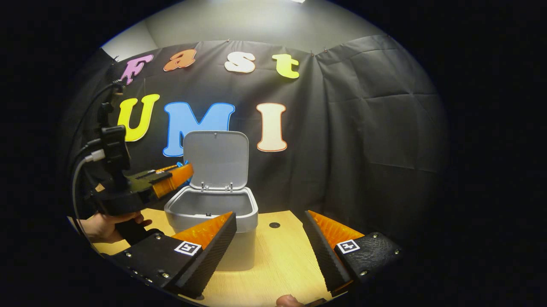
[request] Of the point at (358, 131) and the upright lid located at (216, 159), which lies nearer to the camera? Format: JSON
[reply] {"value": "upright lid located at (216, 159)"}
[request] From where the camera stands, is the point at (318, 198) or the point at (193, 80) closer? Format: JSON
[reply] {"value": "point at (193, 80)"}
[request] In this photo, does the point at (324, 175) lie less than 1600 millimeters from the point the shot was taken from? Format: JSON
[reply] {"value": true}
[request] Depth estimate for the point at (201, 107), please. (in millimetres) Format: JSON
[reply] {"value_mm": 570}
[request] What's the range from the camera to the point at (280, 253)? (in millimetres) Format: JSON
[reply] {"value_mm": 390}
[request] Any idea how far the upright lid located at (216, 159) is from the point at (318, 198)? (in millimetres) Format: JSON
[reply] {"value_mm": 700}
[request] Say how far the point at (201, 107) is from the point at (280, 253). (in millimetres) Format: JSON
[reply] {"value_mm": 813}
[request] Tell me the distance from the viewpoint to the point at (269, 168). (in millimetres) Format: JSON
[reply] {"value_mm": 710}
